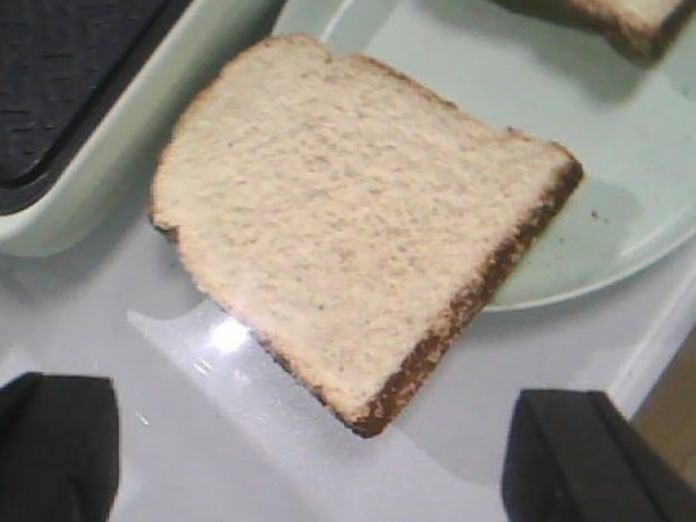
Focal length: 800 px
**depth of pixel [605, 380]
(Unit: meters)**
approx. 0.257 meters

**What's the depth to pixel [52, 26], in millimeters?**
approx. 323 millimeters

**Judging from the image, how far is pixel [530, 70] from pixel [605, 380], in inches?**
approx. 4.5 inches

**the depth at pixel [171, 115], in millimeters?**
approx. 311 millimeters

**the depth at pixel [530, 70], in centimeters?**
approx. 29.6 centimeters

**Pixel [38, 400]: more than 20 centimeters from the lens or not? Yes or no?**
no

